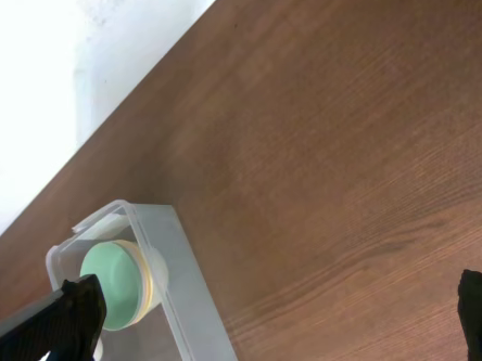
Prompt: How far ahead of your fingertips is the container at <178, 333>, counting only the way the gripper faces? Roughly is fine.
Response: 8 in

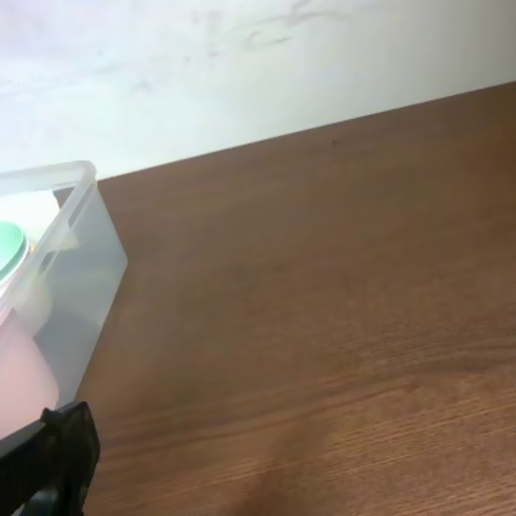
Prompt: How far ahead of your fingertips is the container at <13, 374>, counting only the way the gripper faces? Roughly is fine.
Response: 5 in

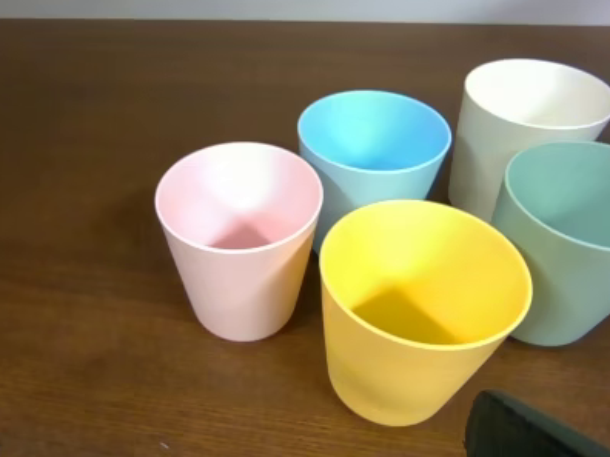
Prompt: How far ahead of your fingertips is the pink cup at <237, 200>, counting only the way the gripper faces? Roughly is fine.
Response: 7 in

